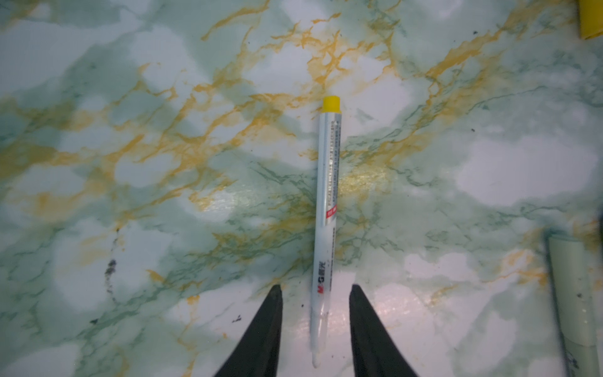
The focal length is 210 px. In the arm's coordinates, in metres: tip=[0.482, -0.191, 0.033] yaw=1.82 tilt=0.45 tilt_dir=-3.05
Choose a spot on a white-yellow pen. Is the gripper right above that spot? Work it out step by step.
White-yellow pen: pixel (329, 123)
Where the gripper would land: (310, 281)
Offset right in the picture ≈ 0.008 m
Offset up in the picture ≈ 0.073 m
Picture right, in the arm's axes = (cos(yaw), sin(yaw)) = (cos(1.82), sin(1.82)) = (-0.247, 0.969)
Picture up, in the arm's axes = (-sin(yaw), cos(yaw)) = (-0.969, -0.247)
Move = offset right * picture right + offset up * picture up = 0.008 * (-0.247, 0.969) + 0.073 * (-0.969, -0.247) = (-0.073, -0.010) m
Target = tip + move = (0.482, -0.191) + (-0.073, -0.010) = (0.409, -0.201) m
Distance to move = sqrt((-0.073)^2 + (-0.010)^2) = 0.074 m
Lined up (within 0.02 m)? 0.074 >= 0.02, so no
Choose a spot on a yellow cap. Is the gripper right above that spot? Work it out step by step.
Yellow cap: pixel (331, 101)
Where the gripper would land: (310, 281)
Offset right in the picture ≈ 0.010 m
Offset up in the picture ≈ 0.083 m
Picture right, in the arm's axes = (cos(yaw), sin(yaw)) = (cos(1.82), sin(1.82)) = (-0.247, 0.969)
Picture up, in the arm's axes = (-sin(yaw), cos(yaw)) = (-0.969, -0.247)
Move = offset right * picture right + offset up * picture up = 0.010 * (-0.247, 0.969) + 0.083 * (-0.969, -0.247) = (-0.083, -0.011) m
Target = tip + move = (0.482, -0.191) + (-0.083, -0.011) = (0.399, -0.202) m
Distance to move = sqrt((-0.083)^2 + (-0.011)^2) = 0.084 m
Lined up (within 0.02 m)? 0.084 >= 0.02, so no
